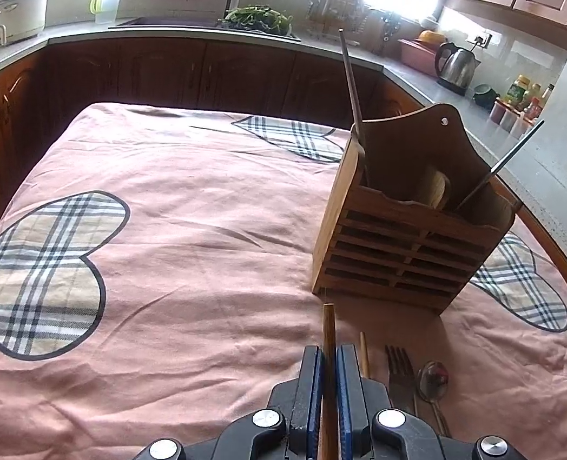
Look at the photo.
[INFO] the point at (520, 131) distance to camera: 92.2 cm.
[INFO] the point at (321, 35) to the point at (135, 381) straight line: 168.9 cm.
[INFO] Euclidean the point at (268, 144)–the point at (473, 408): 44.7 cm.
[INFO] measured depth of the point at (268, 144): 51.1 cm.
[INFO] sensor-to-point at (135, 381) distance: 19.9 cm.
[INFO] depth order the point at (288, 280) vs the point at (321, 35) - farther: The point at (321, 35).
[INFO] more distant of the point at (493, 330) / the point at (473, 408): The point at (493, 330).
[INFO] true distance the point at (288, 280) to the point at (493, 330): 23.4 cm.
